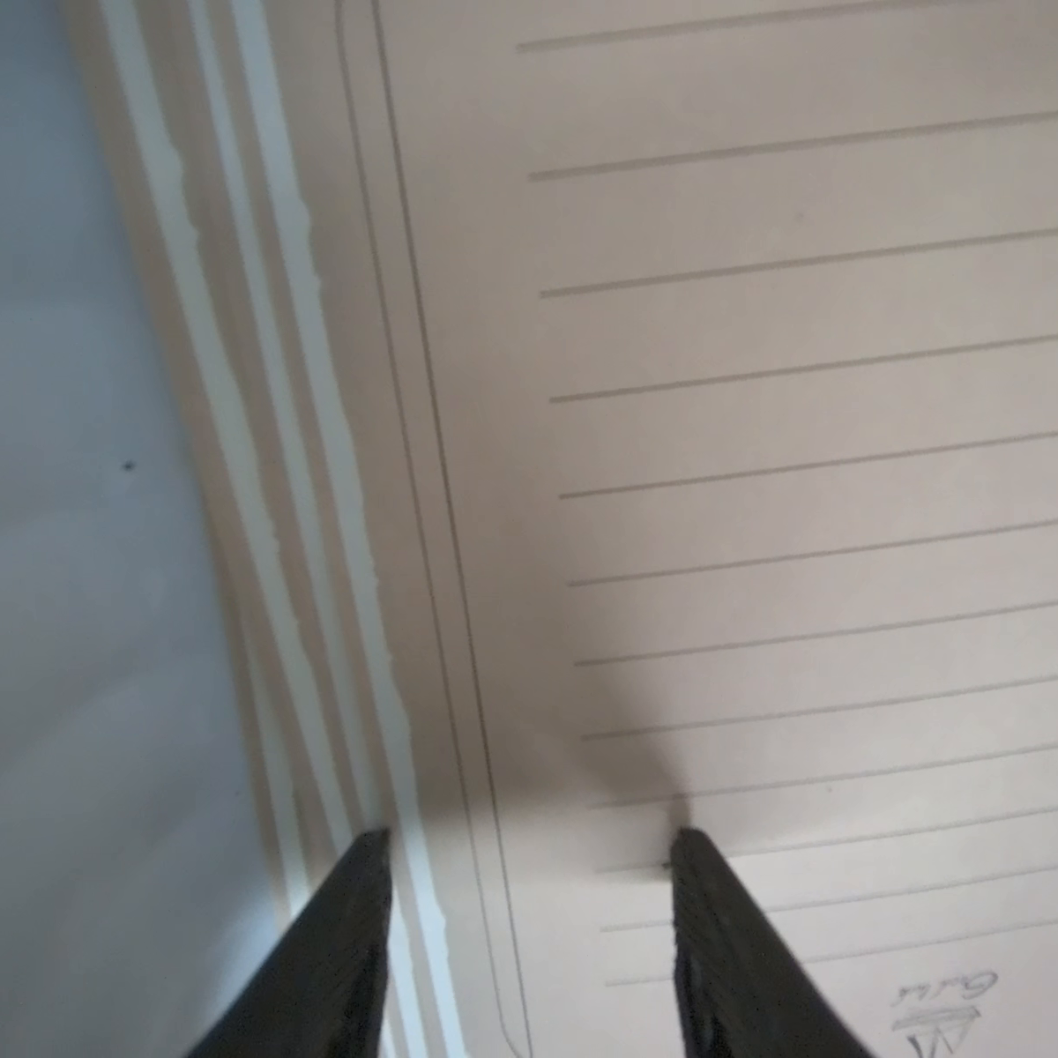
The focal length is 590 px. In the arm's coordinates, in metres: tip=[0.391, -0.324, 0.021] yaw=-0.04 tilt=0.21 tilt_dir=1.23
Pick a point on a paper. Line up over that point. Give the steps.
Paper: at (854, 332)
Where the gripper would land: (530, 860)
Offset right in the picture ≈ 0.041 m
Offset up in the picture ≈ 0.077 m
Picture right, in the arm's axes = (cos(yaw), sin(yaw)) = (cos(-0.04), sin(-0.04)) = (0.999, -0.040)
Picture up, in the arm's axes = (-sin(yaw), cos(yaw)) = (0.040, 0.999)
Move = offset right × picture right + offset up × picture up = 0.041 × (0.999, -0.040) + 0.077 × (0.040, 0.999) = (0.044, 0.075) m
Target = tip + move = (0.391, -0.324) + (0.044, 0.075) = (0.435, -0.249) m
Distance to move = √(0.044² + 0.075²) = 0.087 m
Lined up before moving (within 0.02 m)? 0.087 ≥ 0.02, so no
